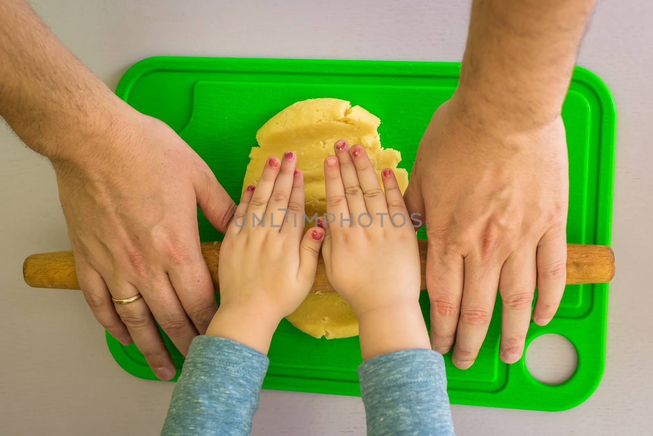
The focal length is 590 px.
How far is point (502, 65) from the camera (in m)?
0.305
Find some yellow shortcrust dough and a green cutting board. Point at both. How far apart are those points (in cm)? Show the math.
Yellow shortcrust dough: pixel (312, 153), depth: about 41.9 cm
Green cutting board: pixel (404, 119), depth: about 43.4 cm
Difference across the image: about 7.3 cm
Depth difference = 43.4 - 41.9 = 1.5 cm
Total distance = sqrt(difference across the image^2 + depth difference^2) = sqrt(7.3^2 + 1.5^2) = 7.5 cm
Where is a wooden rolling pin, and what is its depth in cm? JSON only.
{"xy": [64, 267], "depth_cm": 41.1}
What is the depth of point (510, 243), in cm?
36.4
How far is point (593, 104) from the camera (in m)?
0.424
